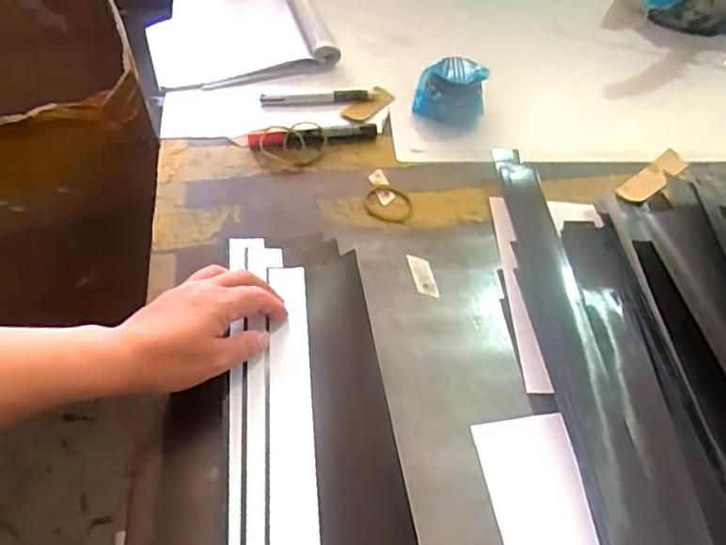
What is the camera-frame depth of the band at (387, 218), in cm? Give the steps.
Edges: (363, 204), (412, 204)
True size across the view ≈ 5.0 cm
Apparent size = 412 − 363 = 49 px
Focal length ≈ 630 px
Depth = focal length × true size / apparent size = 630 × 5.0 / 49 = 64.3 cm
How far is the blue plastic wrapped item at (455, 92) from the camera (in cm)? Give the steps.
Edges: (415, 89), (483, 106)
True size across the view ≈ 8.0 cm
Apparent size = √((483 − 415)² + (106 − 89)²) = 70 px
Depth = focal length × true size / apparent size = 630 × 8.0 / 70 = 72.0 cm
